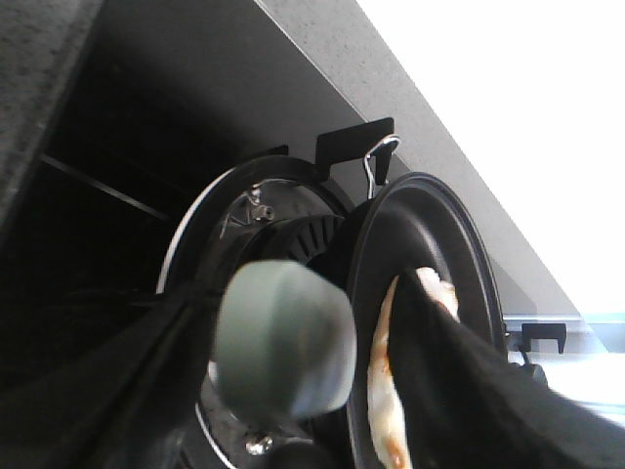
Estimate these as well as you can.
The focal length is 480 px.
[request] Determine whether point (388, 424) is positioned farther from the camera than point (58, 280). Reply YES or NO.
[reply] YES
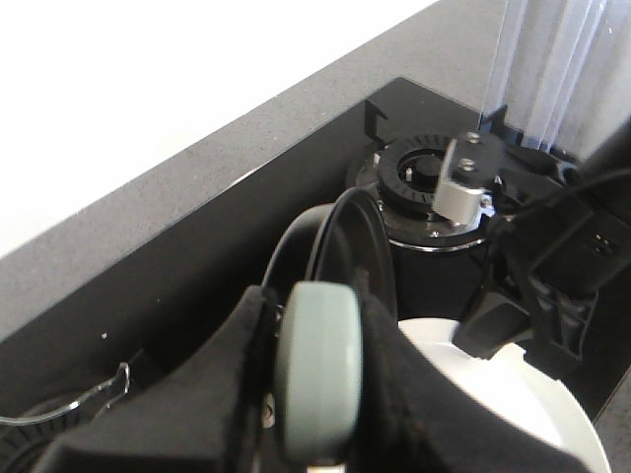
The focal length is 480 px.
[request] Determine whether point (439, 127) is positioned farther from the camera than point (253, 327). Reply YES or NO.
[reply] YES
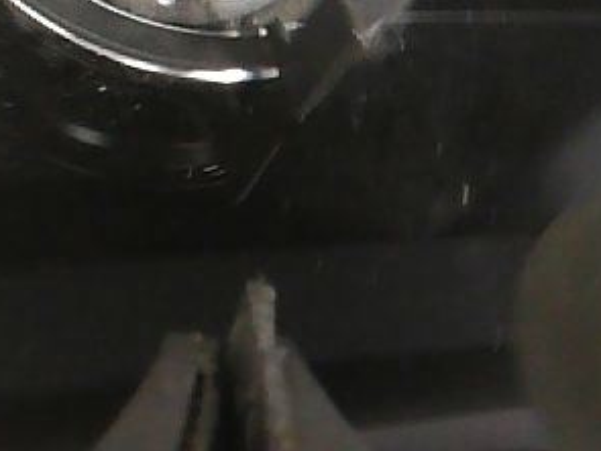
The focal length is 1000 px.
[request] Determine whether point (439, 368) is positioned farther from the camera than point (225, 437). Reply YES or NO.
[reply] YES
